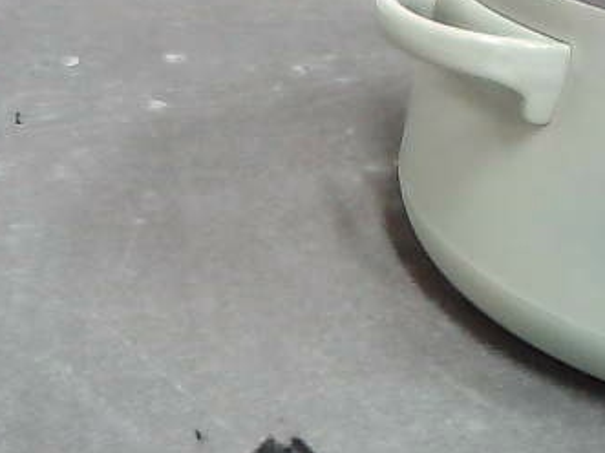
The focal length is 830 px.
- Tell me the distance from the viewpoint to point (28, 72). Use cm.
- It's roughly 51.0 cm from the lens.
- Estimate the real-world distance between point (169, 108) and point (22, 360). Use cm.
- Around 22.0 cm, point to point.
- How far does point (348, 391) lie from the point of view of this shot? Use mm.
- Estimated at 289 mm.
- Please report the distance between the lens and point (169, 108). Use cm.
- Its depth is about 47.8 cm.
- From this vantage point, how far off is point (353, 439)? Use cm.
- Point (353, 439) sits about 27.0 cm away.
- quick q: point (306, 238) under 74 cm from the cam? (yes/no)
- Yes.
